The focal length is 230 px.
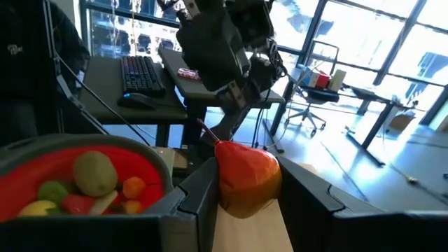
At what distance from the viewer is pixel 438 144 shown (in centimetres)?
394.2

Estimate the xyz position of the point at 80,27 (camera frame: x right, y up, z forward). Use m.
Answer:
(-1.927, 1.294, 2.925)

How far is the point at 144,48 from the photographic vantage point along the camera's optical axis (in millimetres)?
3124

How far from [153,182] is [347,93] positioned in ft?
8.144

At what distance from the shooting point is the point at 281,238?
537mm

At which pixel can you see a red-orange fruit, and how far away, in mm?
[246, 177], 86 mm

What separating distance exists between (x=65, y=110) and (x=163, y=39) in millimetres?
2935

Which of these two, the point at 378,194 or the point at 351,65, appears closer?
the point at 378,194

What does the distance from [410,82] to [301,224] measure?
532.3 cm

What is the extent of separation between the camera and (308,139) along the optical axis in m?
3.033

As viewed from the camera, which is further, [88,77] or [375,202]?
[375,202]

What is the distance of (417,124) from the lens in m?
4.672

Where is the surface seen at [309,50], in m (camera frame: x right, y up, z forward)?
(1.248, 1.157, 3.462)

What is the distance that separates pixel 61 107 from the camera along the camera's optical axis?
444 mm

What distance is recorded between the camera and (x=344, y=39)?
3.566m

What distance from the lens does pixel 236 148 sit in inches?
3.73

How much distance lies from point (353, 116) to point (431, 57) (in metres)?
1.601

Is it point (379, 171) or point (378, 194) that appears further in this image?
point (379, 171)
